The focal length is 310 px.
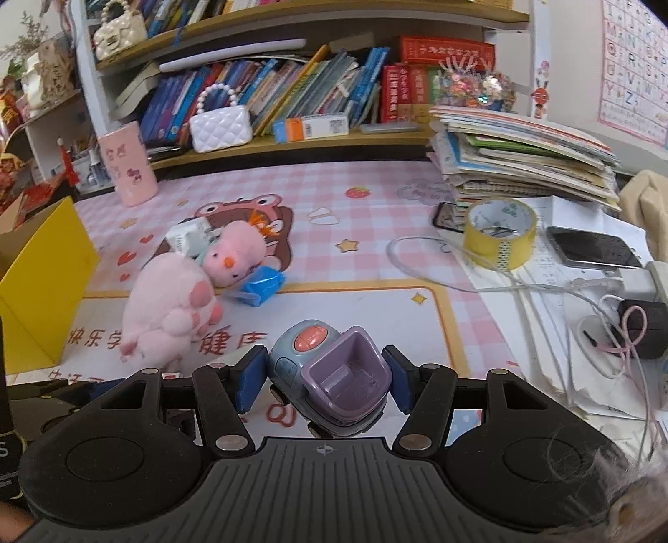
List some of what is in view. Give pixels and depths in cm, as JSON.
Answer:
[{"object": "plush toy", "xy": [167, 301], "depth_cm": 21.5}, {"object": "blue packet", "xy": [261, 286], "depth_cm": 29.0}]

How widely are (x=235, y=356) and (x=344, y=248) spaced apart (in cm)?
17.2

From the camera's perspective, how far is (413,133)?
557mm

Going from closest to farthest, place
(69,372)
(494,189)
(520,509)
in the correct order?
(520,509) < (69,372) < (494,189)

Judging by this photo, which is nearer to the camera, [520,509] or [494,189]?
[520,509]

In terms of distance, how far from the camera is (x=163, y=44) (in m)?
0.452

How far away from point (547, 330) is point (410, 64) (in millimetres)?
585

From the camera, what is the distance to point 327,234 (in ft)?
1.243

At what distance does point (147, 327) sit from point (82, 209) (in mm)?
635

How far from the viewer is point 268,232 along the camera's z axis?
39.5 cm

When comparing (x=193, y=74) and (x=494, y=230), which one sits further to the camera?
(x=193, y=74)

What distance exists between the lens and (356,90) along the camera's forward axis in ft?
1.810

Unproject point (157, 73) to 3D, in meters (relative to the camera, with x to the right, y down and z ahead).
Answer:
(-0.375, -0.463, 0.523)

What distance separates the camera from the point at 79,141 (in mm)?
717

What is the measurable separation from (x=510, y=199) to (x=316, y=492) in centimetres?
37.1

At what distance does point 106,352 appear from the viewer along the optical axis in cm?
26.1

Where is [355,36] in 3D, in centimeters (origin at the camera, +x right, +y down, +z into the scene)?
(7.0, -51.7, 51.9)

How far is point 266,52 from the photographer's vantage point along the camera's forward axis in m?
0.503
